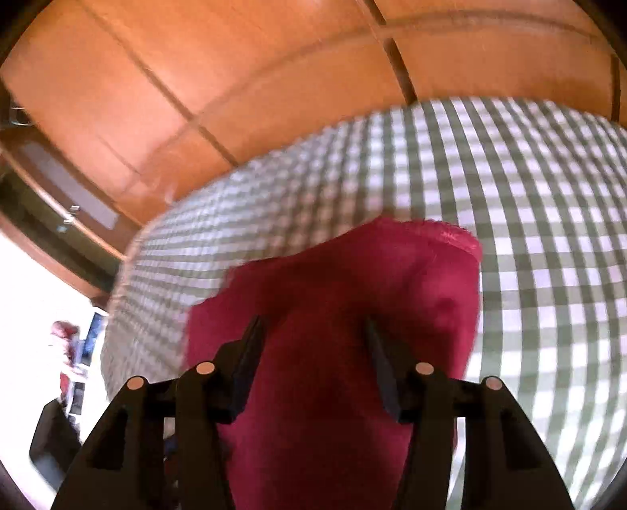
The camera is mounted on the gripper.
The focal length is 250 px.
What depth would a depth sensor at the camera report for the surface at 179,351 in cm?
23.3 cm
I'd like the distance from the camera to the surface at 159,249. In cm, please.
39.6 cm
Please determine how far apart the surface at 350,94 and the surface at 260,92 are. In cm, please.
13.3 cm
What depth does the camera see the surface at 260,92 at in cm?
30.2 cm
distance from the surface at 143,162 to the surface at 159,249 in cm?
28.2 cm
